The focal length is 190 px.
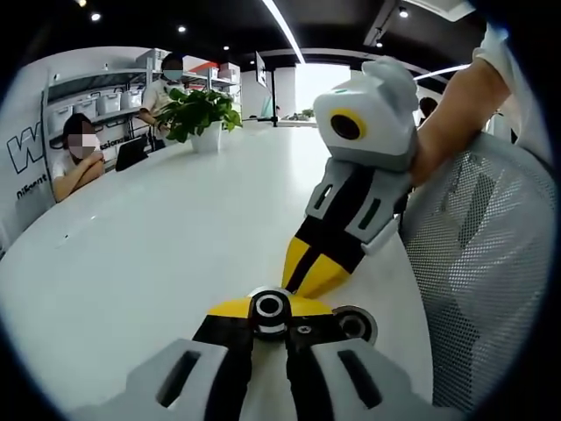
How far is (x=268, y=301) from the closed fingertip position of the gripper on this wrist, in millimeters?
13

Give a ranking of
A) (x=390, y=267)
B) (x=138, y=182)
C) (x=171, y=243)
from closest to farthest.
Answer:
(x=390, y=267) < (x=171, y=243) < (x=138, y=182)

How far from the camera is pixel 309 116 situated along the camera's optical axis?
13.544 ft

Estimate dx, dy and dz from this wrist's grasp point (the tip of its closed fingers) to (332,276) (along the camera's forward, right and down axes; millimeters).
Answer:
(3, 36, -15)

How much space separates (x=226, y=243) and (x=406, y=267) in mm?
210

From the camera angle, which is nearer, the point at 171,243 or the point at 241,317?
the point at 241,317

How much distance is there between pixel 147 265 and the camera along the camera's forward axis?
0.560 feet

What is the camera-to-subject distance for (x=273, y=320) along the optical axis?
0.364 ft

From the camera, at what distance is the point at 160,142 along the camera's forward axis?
1179mm

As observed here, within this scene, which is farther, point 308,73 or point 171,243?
point 308,73

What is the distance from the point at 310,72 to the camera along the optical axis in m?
4.414

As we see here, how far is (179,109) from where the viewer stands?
574 mm

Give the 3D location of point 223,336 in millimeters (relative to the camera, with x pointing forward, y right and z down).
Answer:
(64, -22, 52)

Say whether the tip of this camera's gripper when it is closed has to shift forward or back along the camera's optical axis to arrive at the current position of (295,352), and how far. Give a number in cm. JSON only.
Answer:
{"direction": "back", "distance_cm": 6.0}

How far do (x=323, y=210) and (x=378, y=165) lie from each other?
0.059 m

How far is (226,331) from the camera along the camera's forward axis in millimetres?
68

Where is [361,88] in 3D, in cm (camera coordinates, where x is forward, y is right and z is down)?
(9.1, 5.6, -8.1)

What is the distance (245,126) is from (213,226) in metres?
1.965

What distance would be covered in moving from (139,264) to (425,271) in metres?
0.335

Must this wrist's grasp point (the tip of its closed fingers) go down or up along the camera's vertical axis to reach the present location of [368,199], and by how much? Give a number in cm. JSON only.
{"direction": "up", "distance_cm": 6.9}

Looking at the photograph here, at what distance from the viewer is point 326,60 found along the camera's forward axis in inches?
160.12

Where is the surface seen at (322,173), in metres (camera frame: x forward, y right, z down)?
(0.429, 0.111, -0.096)

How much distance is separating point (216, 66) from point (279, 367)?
208.02 inches

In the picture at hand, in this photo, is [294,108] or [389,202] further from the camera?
[294,108]

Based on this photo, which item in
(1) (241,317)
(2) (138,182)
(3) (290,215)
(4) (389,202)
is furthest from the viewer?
(2) (138,182)

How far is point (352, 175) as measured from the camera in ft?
0.480

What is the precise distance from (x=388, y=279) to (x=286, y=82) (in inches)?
241.32
